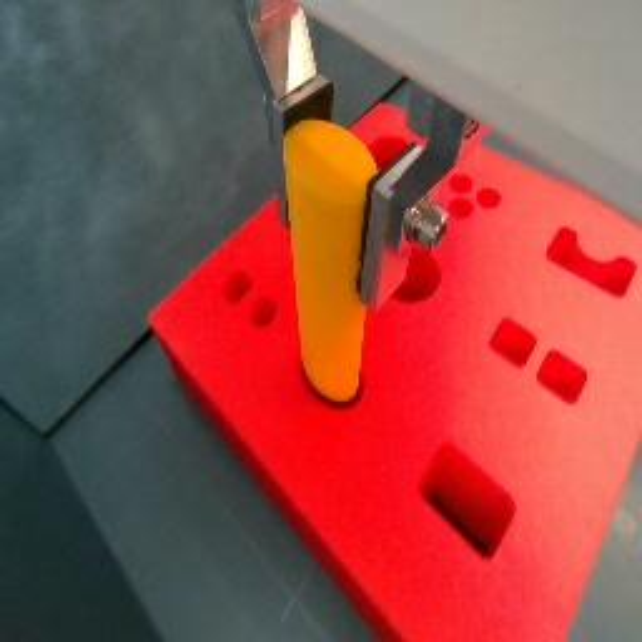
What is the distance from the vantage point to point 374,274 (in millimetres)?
126

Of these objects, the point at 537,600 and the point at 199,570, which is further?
the point at 199,570

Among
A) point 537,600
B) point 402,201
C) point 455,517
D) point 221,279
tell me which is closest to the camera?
point 402,201

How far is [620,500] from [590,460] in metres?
0.062

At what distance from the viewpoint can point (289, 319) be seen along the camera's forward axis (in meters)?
0.225

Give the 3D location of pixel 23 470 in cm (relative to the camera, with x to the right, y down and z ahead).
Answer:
(-15.7, 6.0, 21.1)

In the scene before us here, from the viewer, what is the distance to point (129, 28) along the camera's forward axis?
0.971 ft

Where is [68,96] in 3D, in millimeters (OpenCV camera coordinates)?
(-172, -120, 273)

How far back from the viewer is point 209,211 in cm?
32.0

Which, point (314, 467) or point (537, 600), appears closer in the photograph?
point (537, 600)

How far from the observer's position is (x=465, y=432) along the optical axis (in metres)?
0.180

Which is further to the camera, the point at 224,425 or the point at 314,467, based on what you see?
the point at 224,425

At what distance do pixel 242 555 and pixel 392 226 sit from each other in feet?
0.538

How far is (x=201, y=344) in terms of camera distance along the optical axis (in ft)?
0.732

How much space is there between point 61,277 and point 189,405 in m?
0.110

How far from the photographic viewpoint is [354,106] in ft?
1.312

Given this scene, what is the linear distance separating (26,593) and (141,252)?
0.611ft

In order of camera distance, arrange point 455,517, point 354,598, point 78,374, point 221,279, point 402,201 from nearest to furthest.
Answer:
1. point 402,201
2. point 354,598
3. point 455,517
4. point 221,279
5. point 78,374

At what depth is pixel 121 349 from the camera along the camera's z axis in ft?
0.928

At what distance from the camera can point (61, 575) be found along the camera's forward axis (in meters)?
0.174

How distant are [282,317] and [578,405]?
15.1 centimetres

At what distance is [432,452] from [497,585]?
0.046 metres

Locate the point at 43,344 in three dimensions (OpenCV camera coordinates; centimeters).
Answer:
(-18.0, 1.1, 25.9)
